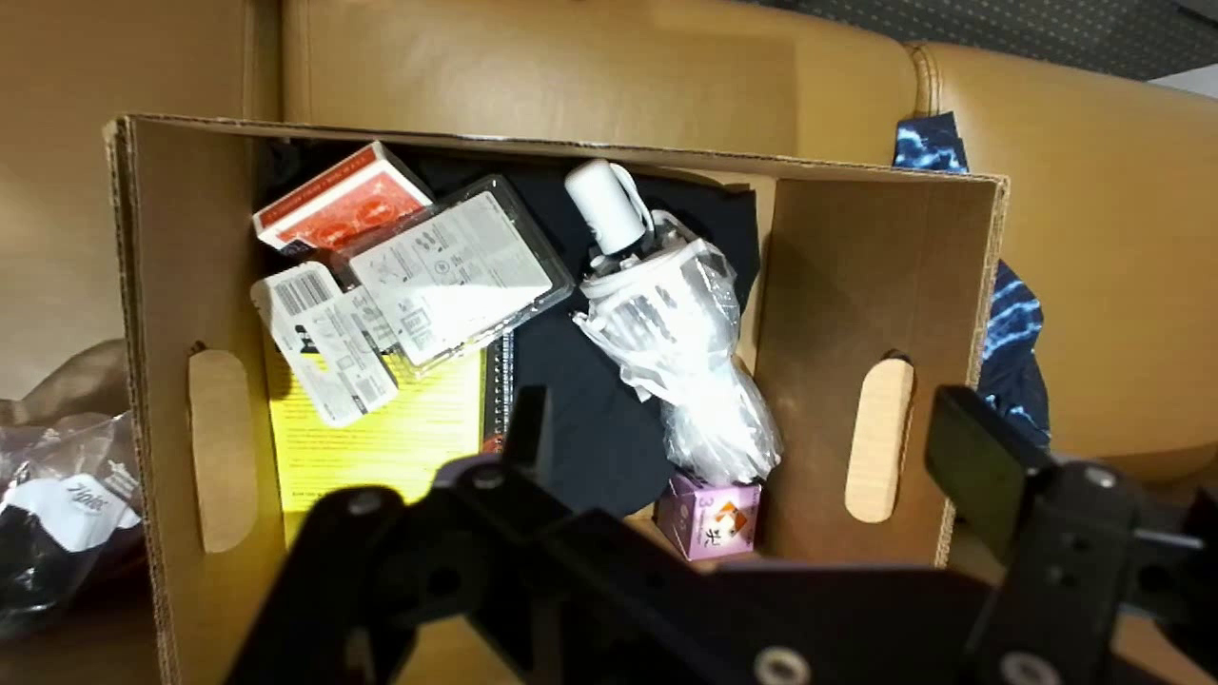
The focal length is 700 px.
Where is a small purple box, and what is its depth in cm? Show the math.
Location: (712, 518)
Edge pixels: (656, 513), (756, 527)
Size in the image = sqrt((756 - 656)^2 + (527 - 513)^2) = 101 px
Physical size ≈ 8.1 cm
Distance from the camera = focal length * physical size / size in the image = 700 * 8.1 / 101 = 56.1 cm
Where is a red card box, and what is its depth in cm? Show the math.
Location: (348, 205)
Edge pixels: (275, 248), (407, 168)
Size in the image = sqrt((407 - 275)^2 + (248 - 168)^2) = 154 px
Physical size ≈ 9.9 cm
Distance from the camera = focal length * physical size / size in the image = 700 * 9.9 / 154 = 45.0 cm
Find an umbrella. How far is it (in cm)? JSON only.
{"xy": [676, 352], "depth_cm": 50.2}
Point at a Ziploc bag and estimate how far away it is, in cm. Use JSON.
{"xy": [75, 523], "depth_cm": 42.4}
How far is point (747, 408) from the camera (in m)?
0.522
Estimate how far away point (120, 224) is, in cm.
27.1
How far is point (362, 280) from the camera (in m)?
0.448
